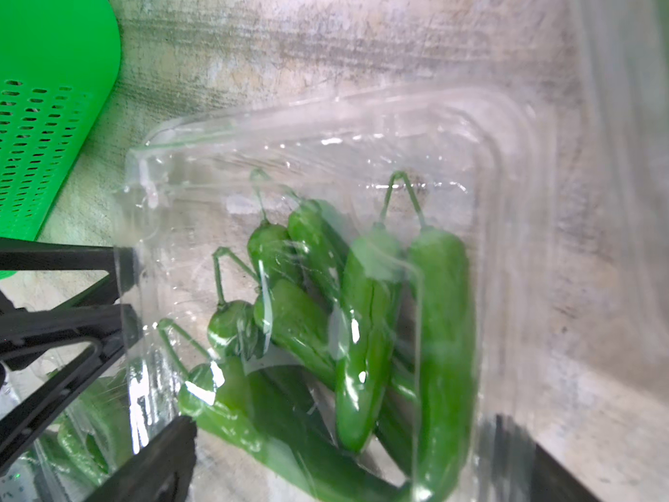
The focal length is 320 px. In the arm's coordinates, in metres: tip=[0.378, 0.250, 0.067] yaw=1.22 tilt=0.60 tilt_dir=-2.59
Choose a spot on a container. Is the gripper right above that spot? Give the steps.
Container: pixel (349, 330)
Where the gripper would land: (357, 421)
Gap right in the picture ≈ -0.003 m
Gap up in the picture ≈ 0.026 m
Picture right, in the arm's axes = (cos(yaw), sin(yaw)) = (cos(1.22), sin(1.22)) = (0.344, 0.939)
Picture up, in the arm's axes = (-sin(yaw), cos(yaw)) = (-0.939, 0.344)
Move = gap right · picture right + gap up · picture up = -0.003 · (0.344, 0.939) + 0.026 · (-0.939, 0.344) = (-0.025, 0.006) m
New position = tip + move = (0.378, 0.250) + (-0.025, 0.006) = (0.353, 0.256) m
Distance to move = √((-0.025)² + 0.006²) = 0.026 m
Lined up (within 0.02 m)? 0.026 ≥ 0.02, so no
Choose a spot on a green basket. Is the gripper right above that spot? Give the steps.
Green basket: pixel (6, 49)
Where the gripper would land: (357, 421)
Gap right in the picture ≈ -0.177 m
Gap up in the picture ≈ 0.133 m
Picture right, in the arm's axes = (cos(yaw), sin(yaw)) = (cos(1.22), sin(1.22)) = (0.344, 0.939)
Picture up, in the arm's axes = (-sin(yaw), cos(yaw)) = (-0.939, 0.344)
Move = gap right · picture right + gap up · picture up = -0.177 · (0.344, 0.939) + 0.133 · (-0.939, 0.344) = (-0.186, -0.120) m
New position = tip + move = (0.378, 0.250) + (-0.186, -0.120) = (0.192, 0.130) m
Distance to move = √((-0.186)² + (-0.120)²) = 0.221 m
Lined up (within 0.02 m)? 0.221 ≥ 0.02, so no
